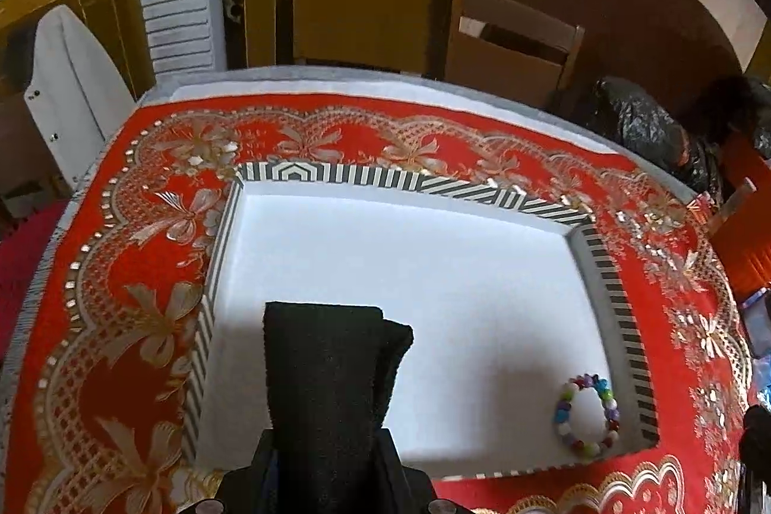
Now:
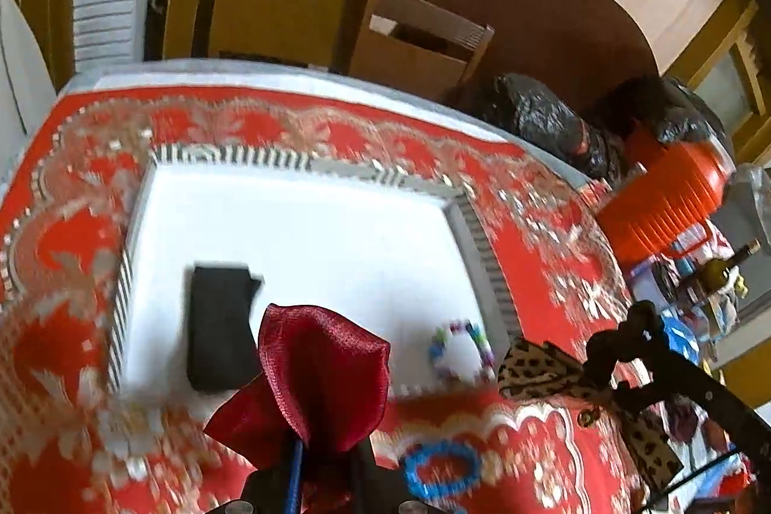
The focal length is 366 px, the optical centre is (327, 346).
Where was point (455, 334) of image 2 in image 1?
[582, 391]
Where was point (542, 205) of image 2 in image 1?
[658, 227]
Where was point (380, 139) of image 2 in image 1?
[491, 153]
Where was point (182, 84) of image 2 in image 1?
[267, 92]
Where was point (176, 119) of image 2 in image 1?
[263, 132]
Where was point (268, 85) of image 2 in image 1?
[364, 92]
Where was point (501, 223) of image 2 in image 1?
[622, 250]
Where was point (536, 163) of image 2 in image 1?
[649, 179]
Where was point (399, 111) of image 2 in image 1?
[508, 120]
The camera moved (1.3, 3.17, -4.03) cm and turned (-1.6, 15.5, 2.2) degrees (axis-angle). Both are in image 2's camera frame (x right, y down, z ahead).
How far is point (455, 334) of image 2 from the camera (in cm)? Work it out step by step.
In image 1: (582, 391)
Lens distortion: too large to triangulate
Depth by eye ≈ 31.9 cm
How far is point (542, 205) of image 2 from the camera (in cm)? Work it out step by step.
In image 1: (658, 227)
Lens distortion: too large to triangulate
Depth by eye ≈ 50.9 cm
